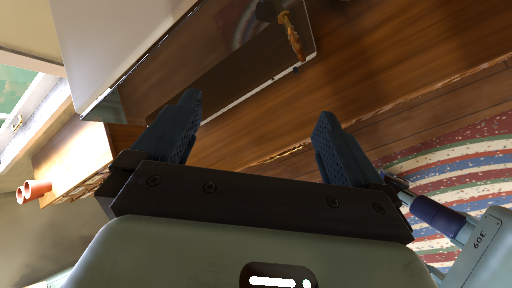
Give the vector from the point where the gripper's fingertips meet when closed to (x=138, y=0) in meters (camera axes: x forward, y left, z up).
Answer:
(0.055, 0.135, 0.137)

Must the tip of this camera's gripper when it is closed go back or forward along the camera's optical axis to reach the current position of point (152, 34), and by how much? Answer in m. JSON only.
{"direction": "forward", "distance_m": 0.047}

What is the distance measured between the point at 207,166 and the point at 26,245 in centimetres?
194.7

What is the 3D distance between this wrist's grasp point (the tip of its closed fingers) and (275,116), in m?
0.273

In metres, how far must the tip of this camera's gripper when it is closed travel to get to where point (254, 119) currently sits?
0.291

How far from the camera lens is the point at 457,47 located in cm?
29.2

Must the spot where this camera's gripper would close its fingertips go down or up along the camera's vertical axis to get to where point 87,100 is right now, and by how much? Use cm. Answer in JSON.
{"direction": "up", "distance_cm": 3.7}

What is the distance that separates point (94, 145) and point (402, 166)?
59.91 inches

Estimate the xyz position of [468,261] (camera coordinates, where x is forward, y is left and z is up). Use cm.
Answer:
(34.8, -40.2, -22.2)

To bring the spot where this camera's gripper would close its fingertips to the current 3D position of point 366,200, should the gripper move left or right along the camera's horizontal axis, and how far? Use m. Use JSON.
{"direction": "right", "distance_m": 0.038}

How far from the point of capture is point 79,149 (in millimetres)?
841

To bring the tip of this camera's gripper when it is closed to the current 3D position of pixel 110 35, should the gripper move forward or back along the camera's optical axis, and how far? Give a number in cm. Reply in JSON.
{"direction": "forward", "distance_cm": 7.7}

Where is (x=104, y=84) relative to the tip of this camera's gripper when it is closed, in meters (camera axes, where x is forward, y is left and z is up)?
(0.087, 0.200, 0.053)

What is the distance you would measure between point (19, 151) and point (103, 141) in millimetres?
553

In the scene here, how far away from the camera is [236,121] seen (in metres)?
0.461

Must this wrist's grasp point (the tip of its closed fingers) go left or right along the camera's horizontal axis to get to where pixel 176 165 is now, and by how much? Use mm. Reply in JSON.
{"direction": "left", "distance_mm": 32}

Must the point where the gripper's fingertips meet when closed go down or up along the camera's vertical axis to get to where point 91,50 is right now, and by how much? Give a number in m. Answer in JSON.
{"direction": "up", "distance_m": 0.102}

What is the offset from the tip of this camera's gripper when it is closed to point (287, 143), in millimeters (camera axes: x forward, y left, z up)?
(257, -66, -22)

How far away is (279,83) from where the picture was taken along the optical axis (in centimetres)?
41.4

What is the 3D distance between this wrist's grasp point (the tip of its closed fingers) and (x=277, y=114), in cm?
27.2
